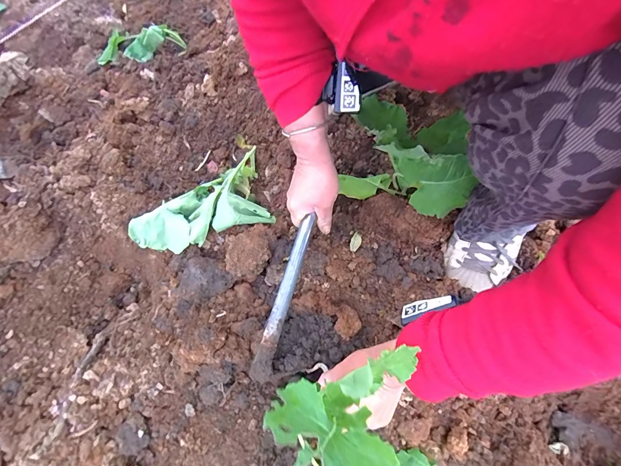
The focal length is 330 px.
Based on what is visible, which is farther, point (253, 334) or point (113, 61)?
point (113, 61)

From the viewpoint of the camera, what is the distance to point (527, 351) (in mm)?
234

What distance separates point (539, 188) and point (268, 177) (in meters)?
0.48

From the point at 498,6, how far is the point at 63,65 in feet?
3.14

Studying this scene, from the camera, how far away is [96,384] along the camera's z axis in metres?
0.41

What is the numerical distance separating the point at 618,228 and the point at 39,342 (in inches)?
25.54

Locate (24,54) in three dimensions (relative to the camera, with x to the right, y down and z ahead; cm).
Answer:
(-68.6, -42.8, 78.7)

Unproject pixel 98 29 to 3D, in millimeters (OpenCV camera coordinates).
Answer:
(-497, -478, 768)

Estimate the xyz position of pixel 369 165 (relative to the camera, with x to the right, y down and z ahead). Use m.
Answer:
(0.113, -0.129, 0.627)

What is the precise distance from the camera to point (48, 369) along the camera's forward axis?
1.452ft

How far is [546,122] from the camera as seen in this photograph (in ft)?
0.59

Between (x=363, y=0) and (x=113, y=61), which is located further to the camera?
(x=113, y=61)

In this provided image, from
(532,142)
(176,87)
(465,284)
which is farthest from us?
(176,87)

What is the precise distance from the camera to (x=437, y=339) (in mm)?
304

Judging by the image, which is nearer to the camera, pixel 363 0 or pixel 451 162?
pixel 363 0

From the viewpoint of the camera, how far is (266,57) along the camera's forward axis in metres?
0.35

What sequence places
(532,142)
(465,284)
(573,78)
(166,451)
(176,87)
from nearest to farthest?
(573,78), (532,142), (166,451), (465,284), (176,87)

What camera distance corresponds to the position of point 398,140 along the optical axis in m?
0.46

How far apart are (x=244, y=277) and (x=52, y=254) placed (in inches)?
13.18

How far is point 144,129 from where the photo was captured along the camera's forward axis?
65.8 cm

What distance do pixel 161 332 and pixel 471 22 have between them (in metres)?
0.48

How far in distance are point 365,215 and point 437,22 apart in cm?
36.9

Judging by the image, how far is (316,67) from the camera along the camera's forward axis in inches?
13.99
